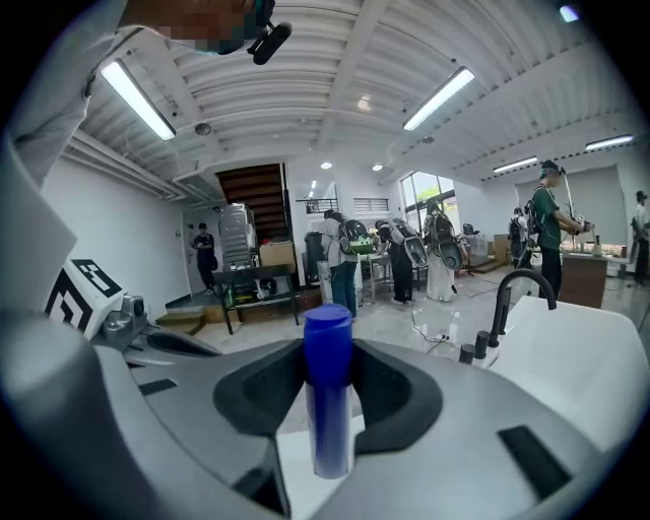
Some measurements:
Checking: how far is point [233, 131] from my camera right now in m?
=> About 1.65 m
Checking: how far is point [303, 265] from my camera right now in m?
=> About 2.86 m
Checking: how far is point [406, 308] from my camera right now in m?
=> About 2.09 m
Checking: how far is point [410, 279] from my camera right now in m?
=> About 2.18 m
